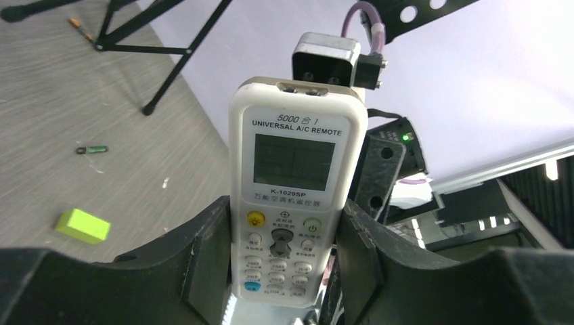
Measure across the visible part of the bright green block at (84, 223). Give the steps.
Real size: about 3.2 cm
Opposite edges: (78, 238), (88, 214)
Size in pixels = sqrt((88 - 78)^2 + (238 - 214)^2) = 26 px
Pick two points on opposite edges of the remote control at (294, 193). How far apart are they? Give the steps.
Real size: about 4.7 cm
Opposite edges: (231, 186), (345, 200)
Size in pixels = sqrt((345 - 231)^2 + (200 - 186)^2) = 115 px
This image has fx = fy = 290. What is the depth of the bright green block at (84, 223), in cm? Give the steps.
Depth = focal length * real size / size in pixels = 290 * 3.2 / 26 = 35.7 cm
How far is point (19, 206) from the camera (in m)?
0.33
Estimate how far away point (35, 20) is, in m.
0.42
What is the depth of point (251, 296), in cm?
16.3
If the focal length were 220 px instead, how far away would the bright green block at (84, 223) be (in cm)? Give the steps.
Depth = focal length * real size / size in pixels = 220 * 3.2 / 26 = 27.1 cm
